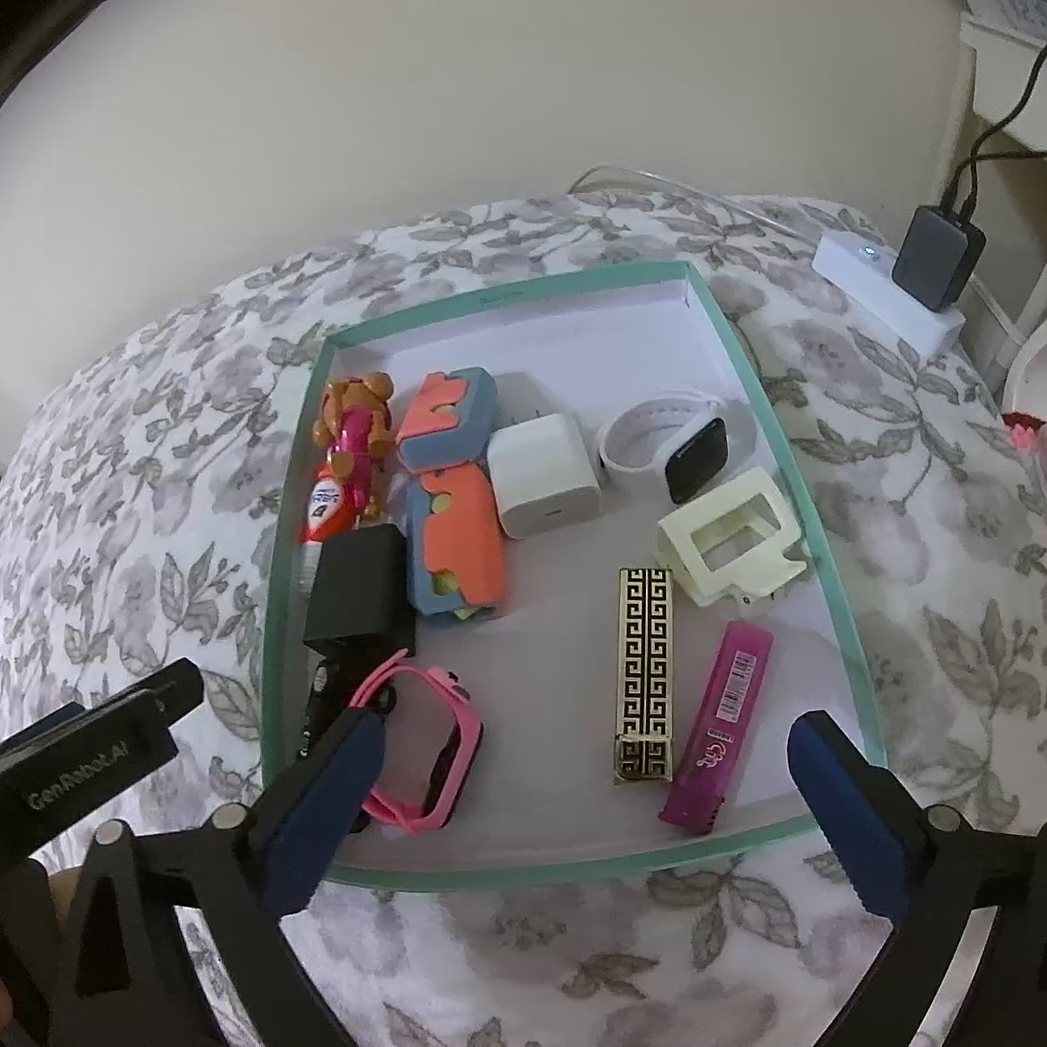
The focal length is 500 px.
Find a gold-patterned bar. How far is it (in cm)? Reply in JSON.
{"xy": [644, 668], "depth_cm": 17.3}
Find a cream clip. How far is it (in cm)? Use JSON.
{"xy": [734, 535], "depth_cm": 18.3}
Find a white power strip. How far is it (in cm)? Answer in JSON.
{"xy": [862, 266], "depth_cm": 25.4}
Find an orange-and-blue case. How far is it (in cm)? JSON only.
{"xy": [453, 500], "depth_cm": 20.3}
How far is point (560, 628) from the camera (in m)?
0.199
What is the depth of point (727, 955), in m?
0.140
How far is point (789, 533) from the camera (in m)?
0.182
